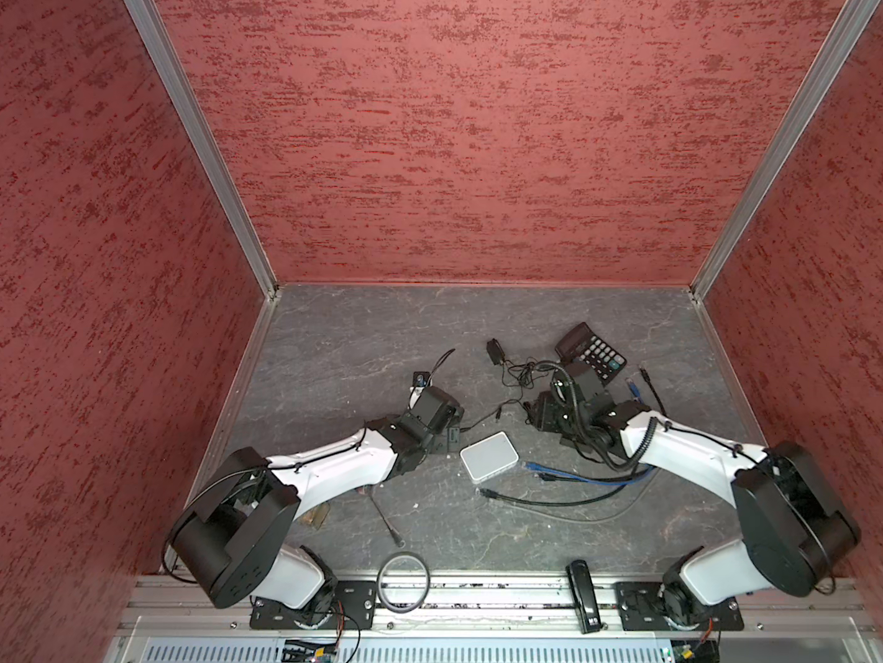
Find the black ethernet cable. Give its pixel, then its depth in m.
(619, 489), 0.890 m
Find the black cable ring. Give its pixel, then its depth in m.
(425, 566), 0.783 m
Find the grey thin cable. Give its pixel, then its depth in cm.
(635, 503), 86.8 cm
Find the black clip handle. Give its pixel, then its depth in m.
(579, 576), 0.749 m
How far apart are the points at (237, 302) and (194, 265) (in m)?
0.195
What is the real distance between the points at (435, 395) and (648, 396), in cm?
56.6
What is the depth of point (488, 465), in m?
0.897
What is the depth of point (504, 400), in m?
1.015
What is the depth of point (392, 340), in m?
1.122
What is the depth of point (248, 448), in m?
0.483
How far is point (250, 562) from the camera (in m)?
0.437
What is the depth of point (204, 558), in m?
0.437
